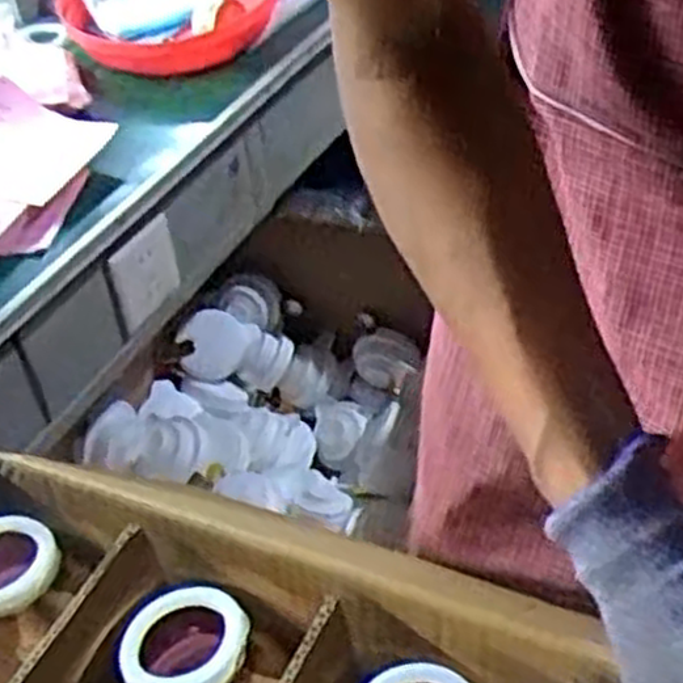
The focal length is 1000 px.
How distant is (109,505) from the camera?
1.741ft

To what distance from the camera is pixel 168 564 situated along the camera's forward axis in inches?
19.69

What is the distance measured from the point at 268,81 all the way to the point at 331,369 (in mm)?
409

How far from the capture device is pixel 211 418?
45.95 inches

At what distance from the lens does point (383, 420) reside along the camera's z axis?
3.941 feet

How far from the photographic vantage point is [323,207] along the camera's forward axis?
1.26 metres

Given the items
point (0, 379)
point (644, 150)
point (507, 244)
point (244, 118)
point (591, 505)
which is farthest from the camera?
point (244, 118)

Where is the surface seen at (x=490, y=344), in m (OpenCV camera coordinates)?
(0.055, 0.001, 0.368)

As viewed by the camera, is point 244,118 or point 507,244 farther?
point 244,118

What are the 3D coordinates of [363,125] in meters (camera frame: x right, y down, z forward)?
(0.009, -0.087, 0.401)

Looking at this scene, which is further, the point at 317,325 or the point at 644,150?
the point at 317,325

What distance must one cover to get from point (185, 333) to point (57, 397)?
1.227 ft

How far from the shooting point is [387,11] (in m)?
0.37

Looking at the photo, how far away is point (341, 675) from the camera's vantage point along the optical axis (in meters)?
0.47

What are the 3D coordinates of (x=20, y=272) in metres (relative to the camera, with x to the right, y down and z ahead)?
(-0.247, -0.053, 0.780)

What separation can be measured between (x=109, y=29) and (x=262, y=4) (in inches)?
6.50

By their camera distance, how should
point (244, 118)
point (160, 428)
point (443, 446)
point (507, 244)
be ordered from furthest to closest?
point (160, 428) → point (244, 118) → point (443, 446) → point (507, 244)

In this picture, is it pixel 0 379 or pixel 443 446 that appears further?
pixel 0 379

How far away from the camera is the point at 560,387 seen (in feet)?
1.16

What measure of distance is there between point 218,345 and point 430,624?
818 mm

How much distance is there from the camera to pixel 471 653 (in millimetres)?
463

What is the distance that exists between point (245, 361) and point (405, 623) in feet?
2.68

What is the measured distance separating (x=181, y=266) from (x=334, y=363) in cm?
38.8
